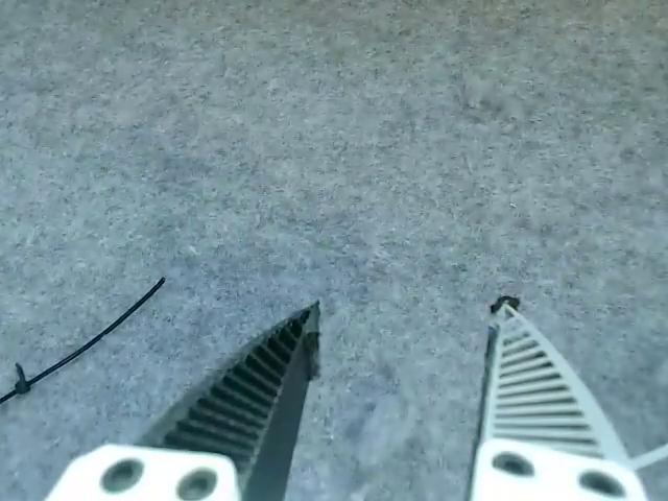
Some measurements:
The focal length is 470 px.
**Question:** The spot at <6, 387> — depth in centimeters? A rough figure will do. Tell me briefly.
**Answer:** Close to 21 cm.

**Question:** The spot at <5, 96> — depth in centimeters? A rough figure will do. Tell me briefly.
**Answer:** Close to 29 cm.

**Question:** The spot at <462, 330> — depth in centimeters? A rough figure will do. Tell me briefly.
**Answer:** Close to 20 cm.

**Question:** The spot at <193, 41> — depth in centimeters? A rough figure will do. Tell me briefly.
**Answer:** Close to 29 cm.

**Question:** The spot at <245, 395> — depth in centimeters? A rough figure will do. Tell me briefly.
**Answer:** Close to 10 cm.

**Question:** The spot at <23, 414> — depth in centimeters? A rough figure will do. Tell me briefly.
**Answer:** Close to 20 cm.

